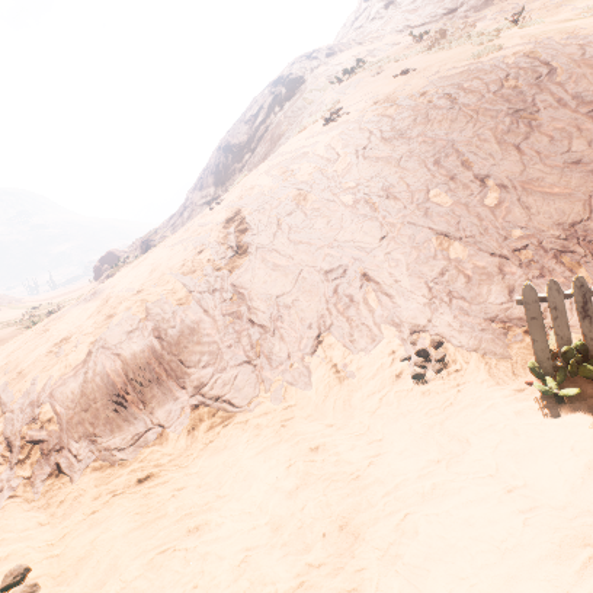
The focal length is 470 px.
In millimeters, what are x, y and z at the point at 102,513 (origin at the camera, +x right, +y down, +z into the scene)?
(-1967, 2180, 4713)

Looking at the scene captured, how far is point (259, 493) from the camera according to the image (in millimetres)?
4260

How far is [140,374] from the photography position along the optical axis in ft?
21.1

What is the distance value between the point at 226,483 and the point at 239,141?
87.1ft

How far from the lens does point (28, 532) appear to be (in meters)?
4.68

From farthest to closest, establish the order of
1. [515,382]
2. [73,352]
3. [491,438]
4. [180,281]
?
[180,281]
[73,352]
[515,382]
[491,438]

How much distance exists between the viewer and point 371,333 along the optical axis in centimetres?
620

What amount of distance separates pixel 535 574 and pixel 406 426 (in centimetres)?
200

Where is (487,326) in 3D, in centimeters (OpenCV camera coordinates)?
(230, 34, 573)

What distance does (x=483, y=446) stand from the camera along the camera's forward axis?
13.4 ft

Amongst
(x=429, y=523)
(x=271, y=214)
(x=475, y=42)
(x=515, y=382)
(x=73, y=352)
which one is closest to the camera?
(x=429, y=523)

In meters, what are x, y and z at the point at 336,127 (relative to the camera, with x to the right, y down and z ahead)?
(0.96, -4.17, 11.25)

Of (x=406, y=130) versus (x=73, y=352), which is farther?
(x=406, y=130)

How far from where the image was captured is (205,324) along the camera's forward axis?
704cm

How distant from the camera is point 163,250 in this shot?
9.73 meters

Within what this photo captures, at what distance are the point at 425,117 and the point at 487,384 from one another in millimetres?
6389

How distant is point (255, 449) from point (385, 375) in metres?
1.76

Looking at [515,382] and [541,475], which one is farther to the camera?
[515,382]

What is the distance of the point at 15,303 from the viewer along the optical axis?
46.4 metres

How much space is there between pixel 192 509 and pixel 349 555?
167cm

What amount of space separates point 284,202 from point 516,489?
6.73 metres

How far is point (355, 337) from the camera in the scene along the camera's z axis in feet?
20.5

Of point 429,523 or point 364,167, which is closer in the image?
point 429,523
